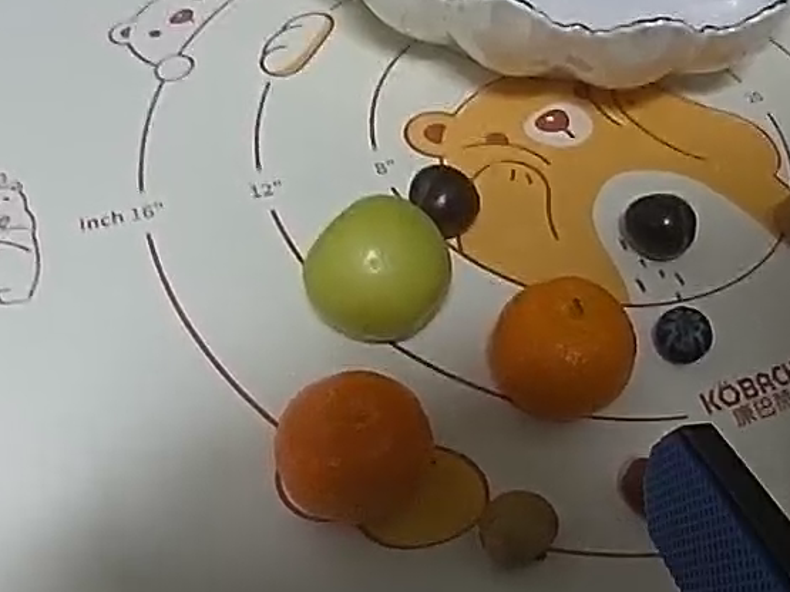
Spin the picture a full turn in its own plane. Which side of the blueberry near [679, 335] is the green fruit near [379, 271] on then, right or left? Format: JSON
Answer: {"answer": "left"}
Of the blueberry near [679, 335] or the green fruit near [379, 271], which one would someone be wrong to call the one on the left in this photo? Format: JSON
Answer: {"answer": "the blueberry"}
